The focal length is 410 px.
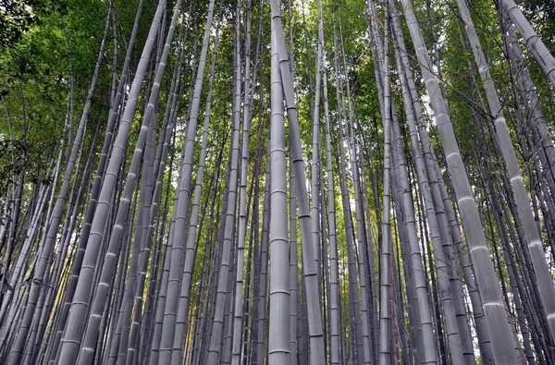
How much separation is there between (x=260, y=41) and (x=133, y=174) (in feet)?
9.70

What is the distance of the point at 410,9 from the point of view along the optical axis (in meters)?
2.35

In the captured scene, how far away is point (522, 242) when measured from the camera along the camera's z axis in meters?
3.91

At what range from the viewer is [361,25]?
572 cm

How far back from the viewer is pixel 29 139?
499 cm

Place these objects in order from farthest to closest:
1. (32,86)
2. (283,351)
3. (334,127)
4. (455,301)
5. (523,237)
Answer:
(334,127) > (32,86) > (523,237) > (455,301) > (283,351)

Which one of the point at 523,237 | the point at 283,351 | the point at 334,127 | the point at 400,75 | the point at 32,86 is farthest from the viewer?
the point at 334,127

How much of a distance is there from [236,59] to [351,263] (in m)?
2.41

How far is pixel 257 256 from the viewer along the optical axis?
17.5 ft

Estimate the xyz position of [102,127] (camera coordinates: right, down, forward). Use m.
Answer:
(-2.63, -0.82, 6.09)

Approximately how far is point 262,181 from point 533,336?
200 inches

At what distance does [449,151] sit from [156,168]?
9.80 ft

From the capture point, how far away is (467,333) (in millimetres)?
2697

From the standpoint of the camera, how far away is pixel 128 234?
4961 millimetres

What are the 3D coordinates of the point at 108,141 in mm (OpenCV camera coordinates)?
(-1305, -315, 3145)

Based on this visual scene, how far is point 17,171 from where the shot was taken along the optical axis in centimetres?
374

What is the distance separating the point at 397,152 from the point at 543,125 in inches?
45.5

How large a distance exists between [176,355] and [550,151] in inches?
105

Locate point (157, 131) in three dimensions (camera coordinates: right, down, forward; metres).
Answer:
(-1.67, -0.71, 5.68)

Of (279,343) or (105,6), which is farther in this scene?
(105,6)

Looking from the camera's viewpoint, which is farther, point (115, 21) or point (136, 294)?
point (115, 21)

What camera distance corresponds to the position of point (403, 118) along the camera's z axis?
5551 mm

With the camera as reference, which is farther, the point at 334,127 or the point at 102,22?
the point at 334,127
